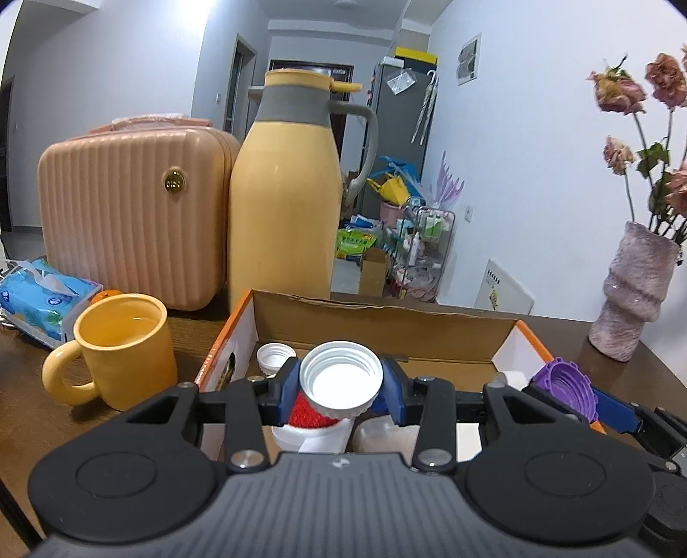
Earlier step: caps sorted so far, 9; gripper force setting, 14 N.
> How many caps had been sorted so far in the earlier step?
9 caps
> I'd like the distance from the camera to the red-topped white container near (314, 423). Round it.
20 centimetres
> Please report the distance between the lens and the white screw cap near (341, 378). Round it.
15 centimetres
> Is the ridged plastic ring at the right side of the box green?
No, the ridged plastic ring at the right side of the box is purple.
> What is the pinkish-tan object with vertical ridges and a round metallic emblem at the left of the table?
A small hard-shell case
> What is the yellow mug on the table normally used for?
Holding drinks
